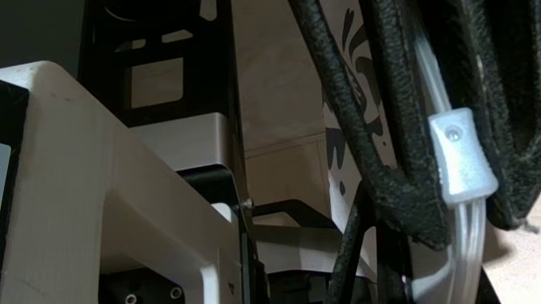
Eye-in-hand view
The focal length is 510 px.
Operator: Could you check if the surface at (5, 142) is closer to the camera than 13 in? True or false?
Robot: true
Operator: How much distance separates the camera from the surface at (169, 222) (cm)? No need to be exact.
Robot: From where the picture was taken, the surface at (169, 222) is about 31 cm away.
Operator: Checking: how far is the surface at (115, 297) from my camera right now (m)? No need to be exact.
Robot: The distance between the lens and the surface at (115, 297) is 0.43 m.
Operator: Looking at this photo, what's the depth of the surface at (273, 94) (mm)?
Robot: From the viewpoint of this photo, the surface at (273, 94) is 1311 mm away.
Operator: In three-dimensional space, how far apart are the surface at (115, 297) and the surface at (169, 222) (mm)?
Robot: The real-world distance between the surface at (115, 297) and the surface at (169, 222) is approximately 160 mm.
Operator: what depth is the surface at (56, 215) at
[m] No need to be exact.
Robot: The surface at (56, 215) is at a depth of 0.21 m.
